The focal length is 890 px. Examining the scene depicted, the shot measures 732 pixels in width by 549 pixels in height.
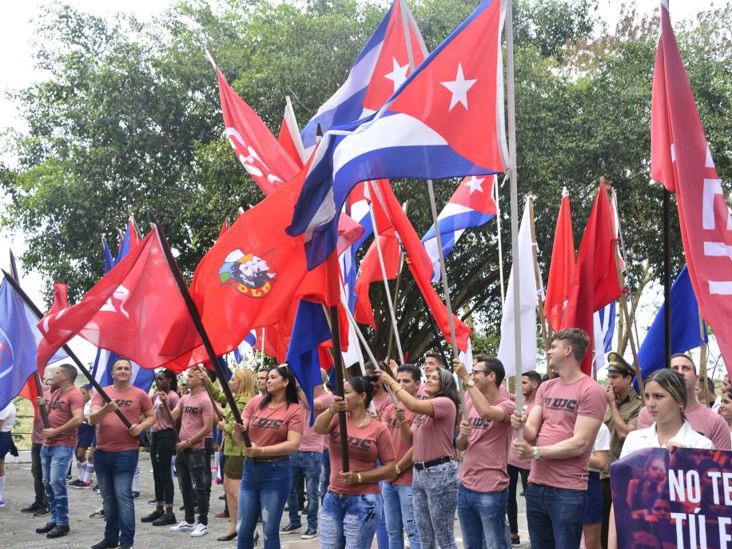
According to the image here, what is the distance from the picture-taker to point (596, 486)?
23.7 ft

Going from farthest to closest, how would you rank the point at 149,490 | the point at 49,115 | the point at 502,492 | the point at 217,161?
1. the point at 49,115
2. the point at 217,161
3. the point at 149,490
4. the point at 502,492

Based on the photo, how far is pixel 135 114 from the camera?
23739 mm

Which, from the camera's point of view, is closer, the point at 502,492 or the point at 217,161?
the point at 502,492

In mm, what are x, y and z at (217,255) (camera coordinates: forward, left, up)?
(7031, 1179, 152)

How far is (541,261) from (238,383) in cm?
1348

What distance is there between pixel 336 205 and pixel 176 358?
2.16m

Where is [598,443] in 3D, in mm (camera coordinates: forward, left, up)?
(7158, -1874, -1361)

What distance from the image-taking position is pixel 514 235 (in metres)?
5.34

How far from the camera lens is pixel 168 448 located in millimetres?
11535

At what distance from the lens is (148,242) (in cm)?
771

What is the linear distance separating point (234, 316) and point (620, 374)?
3386 millimetres

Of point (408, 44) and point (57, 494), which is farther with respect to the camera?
point (57, 494)

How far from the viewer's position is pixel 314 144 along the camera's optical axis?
10129 mm

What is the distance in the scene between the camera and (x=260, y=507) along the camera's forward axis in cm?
751

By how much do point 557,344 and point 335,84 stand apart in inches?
645

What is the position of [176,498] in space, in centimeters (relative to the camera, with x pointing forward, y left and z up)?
(1454, 312, -368)

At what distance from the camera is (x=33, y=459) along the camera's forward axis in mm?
12738

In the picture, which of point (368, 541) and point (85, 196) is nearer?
point (368, 541)

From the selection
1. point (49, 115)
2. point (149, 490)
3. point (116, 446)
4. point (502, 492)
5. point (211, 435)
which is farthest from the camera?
point (49, 115)

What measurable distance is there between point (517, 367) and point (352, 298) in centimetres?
443

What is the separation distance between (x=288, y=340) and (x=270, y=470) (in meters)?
2.13

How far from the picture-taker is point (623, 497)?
4.76 metres
